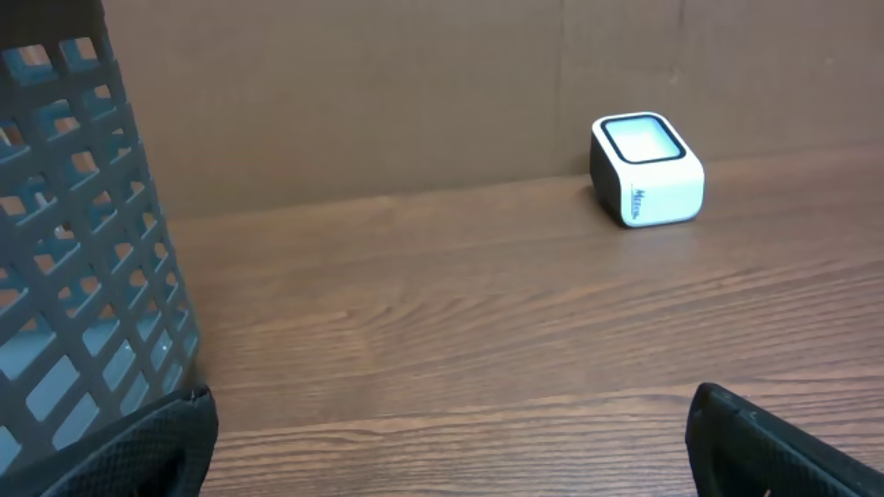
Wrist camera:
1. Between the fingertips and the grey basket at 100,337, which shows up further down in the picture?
The fingertips.
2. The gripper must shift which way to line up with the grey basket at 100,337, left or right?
Left.
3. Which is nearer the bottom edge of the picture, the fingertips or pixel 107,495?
Pixel 107,495.
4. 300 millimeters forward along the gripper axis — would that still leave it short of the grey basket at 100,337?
No.
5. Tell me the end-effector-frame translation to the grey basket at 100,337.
173 millimeters to the left, 66 millimeters down, 110 millimeters forward.
